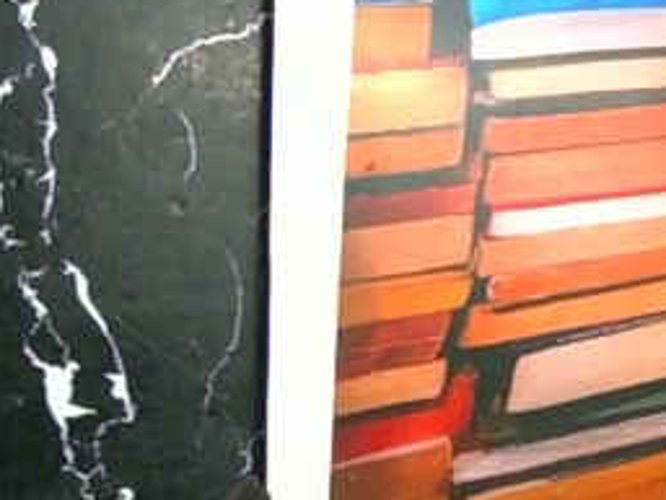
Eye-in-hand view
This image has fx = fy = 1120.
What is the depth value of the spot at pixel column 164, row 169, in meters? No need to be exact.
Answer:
0.25
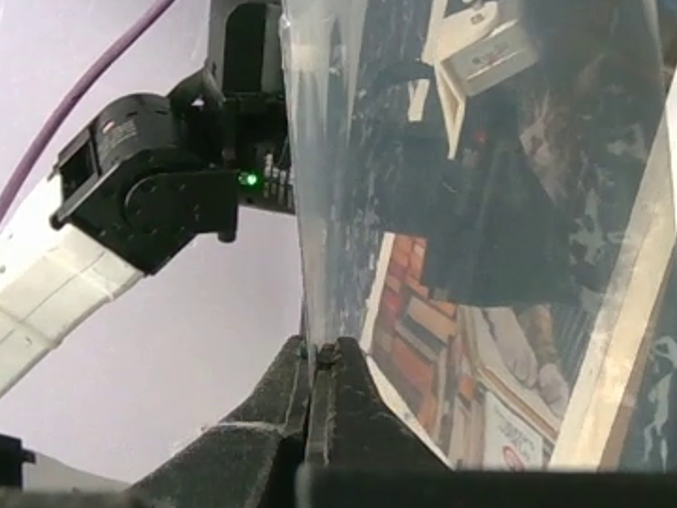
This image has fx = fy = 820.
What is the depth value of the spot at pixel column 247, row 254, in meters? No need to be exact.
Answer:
0.91
